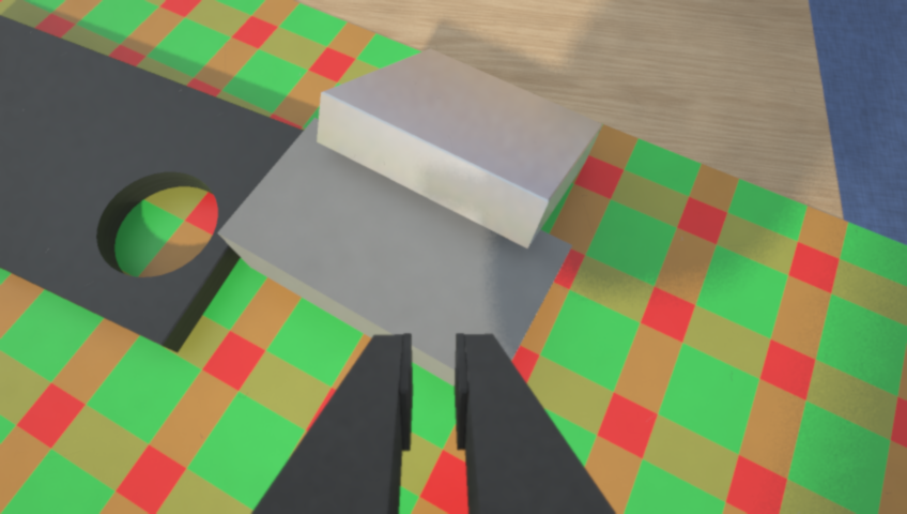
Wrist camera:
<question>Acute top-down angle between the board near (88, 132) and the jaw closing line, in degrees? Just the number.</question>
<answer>25</answer>
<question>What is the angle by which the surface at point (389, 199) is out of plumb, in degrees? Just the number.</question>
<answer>90</answer>
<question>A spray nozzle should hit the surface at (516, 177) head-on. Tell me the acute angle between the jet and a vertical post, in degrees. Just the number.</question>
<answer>29</answer>
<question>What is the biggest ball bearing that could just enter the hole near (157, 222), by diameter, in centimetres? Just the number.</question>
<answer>4.4</answer>
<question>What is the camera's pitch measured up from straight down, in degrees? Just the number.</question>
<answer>23</answer>
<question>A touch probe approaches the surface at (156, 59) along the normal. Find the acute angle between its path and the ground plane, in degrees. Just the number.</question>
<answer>90</answer>
